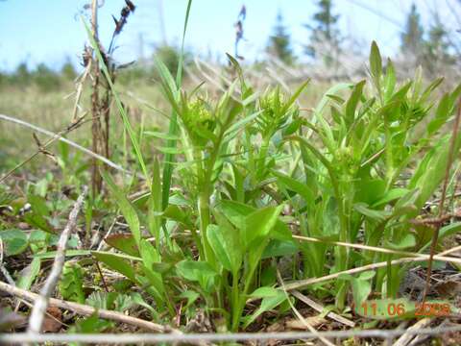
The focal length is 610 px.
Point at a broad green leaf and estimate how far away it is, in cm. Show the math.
Location: (244, 211)
Opposite edges: (219, 205), (290, 235)
Span in the image = √((290 − 219)² + (235 − 205)²) = 77 px
Physical span ≈ 4.7 cm
Depth = focal length × physical span ÷ span in the image = 610 × 4.7 ÷ 77 = 37.2 cm
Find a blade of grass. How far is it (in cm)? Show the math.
Location: (119, 103)
Opposite edges: (81, 16), (150, 184)
Span in the image = √((150 − 81)² + (184 − 16)²) = 182 px
Physical span ≈ 11.9 cm
Depth = focal length × physical span ÷ span in the image = 610 × 11.9 ÷ 182 = 39.9 cm
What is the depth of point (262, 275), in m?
0.406
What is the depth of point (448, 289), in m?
0.391
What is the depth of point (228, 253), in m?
0.359
